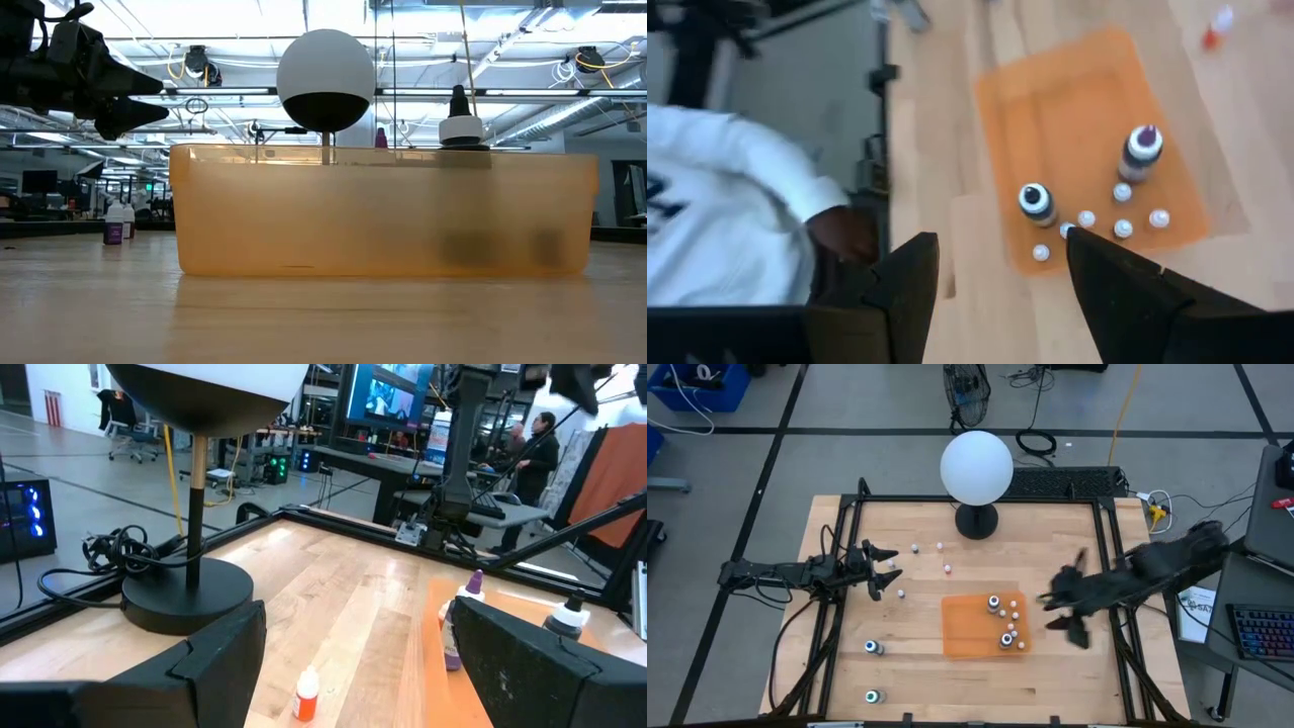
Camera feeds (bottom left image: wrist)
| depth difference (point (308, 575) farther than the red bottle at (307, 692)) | 271mm |
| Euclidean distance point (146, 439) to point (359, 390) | 4187mm |
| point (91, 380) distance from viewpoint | 4658mm |
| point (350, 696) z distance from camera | 313mm |
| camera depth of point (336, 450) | 1301mm |
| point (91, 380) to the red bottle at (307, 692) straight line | 6084mm |
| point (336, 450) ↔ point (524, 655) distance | 1298mm |
